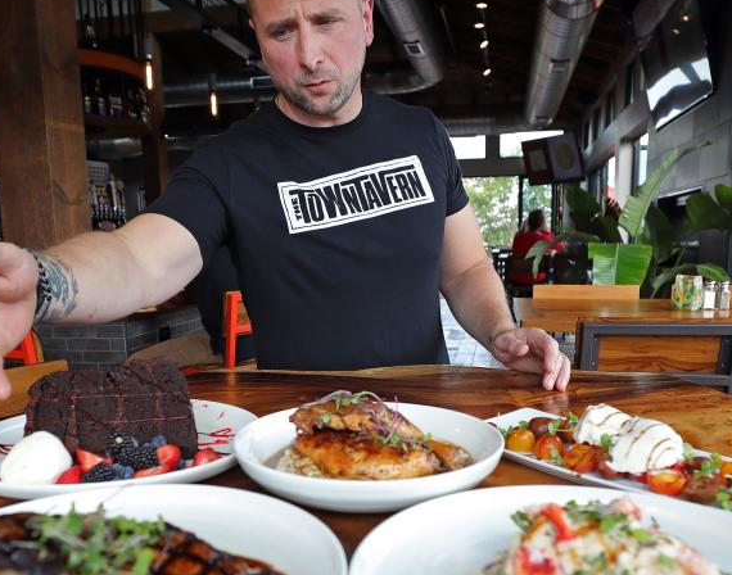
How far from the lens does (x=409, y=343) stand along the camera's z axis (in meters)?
2.27

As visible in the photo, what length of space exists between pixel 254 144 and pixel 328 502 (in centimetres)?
157

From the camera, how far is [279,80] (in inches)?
85.5

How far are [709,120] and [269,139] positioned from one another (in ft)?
18.2

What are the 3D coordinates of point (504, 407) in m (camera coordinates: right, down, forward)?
(0.32, 0.28, 1.48)

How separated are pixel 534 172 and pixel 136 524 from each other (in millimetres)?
13426

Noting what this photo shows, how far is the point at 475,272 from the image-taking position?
2481 millimetres

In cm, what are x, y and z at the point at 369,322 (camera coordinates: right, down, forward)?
(1, 13, 221)

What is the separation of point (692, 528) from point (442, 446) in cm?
42

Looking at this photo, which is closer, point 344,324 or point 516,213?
point 344,324

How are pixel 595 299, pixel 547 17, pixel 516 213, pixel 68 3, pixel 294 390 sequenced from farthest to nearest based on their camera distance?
pixel 516 213
pixel 547 17
pixel 68 3
pixel 595 299
pixel 294 390

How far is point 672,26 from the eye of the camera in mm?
7337

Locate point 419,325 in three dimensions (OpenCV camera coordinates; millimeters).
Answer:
(190, 141, 2283)

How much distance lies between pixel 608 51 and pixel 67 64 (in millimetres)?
9937

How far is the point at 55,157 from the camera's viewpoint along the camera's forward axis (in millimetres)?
4642

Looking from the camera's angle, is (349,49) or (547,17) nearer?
(349,49)

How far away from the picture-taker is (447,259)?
2.54 metres

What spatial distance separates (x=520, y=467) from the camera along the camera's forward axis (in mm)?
1115

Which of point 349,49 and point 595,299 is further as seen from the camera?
point 595,299

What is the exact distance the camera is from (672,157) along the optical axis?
15.6 feet

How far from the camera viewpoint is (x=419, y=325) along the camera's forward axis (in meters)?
2.28

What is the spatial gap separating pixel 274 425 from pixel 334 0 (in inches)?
54.4

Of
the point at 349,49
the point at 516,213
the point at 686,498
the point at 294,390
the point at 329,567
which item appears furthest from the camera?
the point at 516,213
